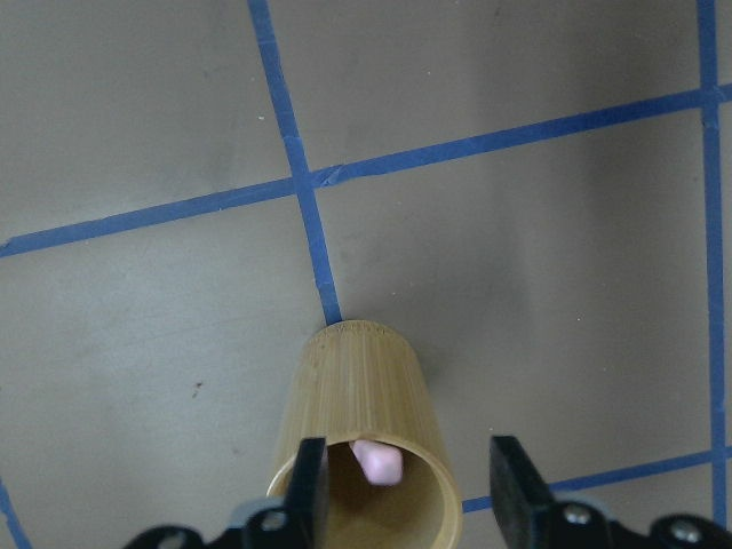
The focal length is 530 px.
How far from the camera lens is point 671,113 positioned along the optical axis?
0.984 ft

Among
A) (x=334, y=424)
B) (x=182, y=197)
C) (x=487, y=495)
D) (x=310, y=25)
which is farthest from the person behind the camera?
(x=487, y=495)

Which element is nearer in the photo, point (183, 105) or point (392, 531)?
point (392, 531)

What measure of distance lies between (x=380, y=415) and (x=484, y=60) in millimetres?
197

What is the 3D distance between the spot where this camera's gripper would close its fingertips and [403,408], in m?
0.075

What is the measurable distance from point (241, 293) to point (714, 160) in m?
0.288

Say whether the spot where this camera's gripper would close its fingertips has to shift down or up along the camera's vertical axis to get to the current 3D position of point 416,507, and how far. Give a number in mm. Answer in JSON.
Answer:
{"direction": "down", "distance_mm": 54}

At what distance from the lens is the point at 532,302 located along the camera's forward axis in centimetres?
32.8

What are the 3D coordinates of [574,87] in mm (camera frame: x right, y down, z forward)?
(114, -104, 294)

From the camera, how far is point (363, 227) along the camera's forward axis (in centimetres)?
31.1

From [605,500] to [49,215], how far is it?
1.318 feet

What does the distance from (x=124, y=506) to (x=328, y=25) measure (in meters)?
0.331

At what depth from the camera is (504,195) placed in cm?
30.9

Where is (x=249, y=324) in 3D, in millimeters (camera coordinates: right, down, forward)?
(-72, 30, 325)

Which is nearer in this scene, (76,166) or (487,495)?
(76,166)

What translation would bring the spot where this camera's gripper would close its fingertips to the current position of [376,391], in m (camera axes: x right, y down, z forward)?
(-0.008, -0.005, 0.081)

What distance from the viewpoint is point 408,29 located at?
283 millimetres

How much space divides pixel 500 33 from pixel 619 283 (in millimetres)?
163

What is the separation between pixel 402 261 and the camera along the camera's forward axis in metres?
0.318

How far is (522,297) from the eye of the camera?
0.327 meters

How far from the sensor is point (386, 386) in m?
0.249

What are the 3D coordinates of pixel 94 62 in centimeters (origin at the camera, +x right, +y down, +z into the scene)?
(-14.6, -11.3, 28.2)

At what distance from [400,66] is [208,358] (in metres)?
0.206

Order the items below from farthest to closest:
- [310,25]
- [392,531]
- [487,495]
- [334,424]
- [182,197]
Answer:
[487,495] > [182,197] > [310,25] > [392,531] > [334,424]

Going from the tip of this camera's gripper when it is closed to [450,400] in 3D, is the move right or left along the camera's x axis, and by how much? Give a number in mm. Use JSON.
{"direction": "right", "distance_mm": 41}

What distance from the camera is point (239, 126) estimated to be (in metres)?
0.294

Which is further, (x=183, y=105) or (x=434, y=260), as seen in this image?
(x=434, y=260)
